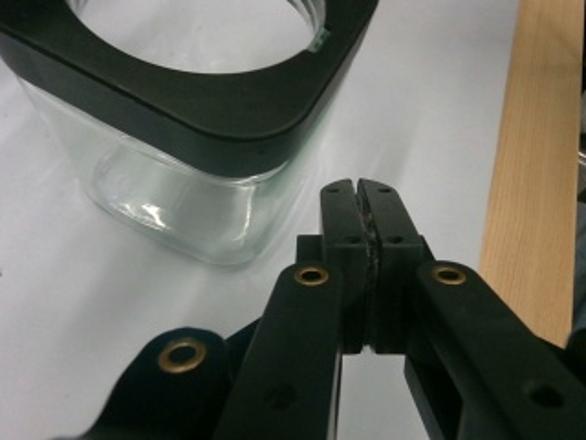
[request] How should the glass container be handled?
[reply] Grip it gently but securely and avoid knocking it, since glass can crack or break.
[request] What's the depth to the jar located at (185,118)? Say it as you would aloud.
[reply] eight centimetres
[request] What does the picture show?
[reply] A black robotic gripper with closed jaws is next to a clear glass container with a black rim and a round opening, on a white surface with a strip of light wood at the right.
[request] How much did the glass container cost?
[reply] The photo doesn't show its price, so I can't tell.
